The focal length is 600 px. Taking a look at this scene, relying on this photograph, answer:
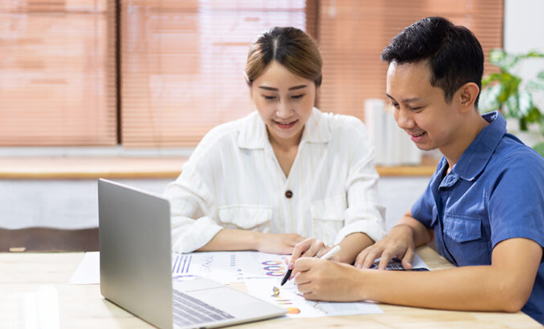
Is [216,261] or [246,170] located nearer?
[216,261]

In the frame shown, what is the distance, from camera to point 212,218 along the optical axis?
181 centimetres

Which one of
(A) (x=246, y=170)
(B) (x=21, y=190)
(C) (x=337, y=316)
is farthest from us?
(B) (x=21, y=190)

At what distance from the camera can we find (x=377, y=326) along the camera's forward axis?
3.35 ft

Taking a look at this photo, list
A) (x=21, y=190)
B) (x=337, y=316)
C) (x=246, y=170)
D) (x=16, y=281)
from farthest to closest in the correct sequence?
(x=21, y=190) > (x=246, y=170) > (x=16, y=281) > (x=337, y=316)

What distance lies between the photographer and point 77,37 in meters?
2.93

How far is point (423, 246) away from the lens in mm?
1608

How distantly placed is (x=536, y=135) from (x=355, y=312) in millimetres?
2021

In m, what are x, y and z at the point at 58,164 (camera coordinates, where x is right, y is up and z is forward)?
(-1.01, 0.00, 2.80)

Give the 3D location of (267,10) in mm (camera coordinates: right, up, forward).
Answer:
(-22, 782, 3004)

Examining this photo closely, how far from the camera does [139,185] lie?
8.62 feet

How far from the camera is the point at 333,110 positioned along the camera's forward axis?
3081 millimetres

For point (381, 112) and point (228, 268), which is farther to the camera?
point (381, 112)

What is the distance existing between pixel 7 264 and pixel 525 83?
255 cm

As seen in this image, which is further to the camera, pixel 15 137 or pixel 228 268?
pixel 15 137

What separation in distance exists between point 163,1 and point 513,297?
235 centimetres

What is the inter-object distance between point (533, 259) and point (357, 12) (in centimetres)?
214

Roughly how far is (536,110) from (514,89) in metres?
0.15

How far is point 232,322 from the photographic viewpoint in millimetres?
1022

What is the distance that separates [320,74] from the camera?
1.77 meters

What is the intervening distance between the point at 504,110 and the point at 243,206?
1.73 m

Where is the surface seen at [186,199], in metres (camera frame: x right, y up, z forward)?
(-0.25, -0.10, 1.72)

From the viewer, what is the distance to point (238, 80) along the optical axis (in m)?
3.01
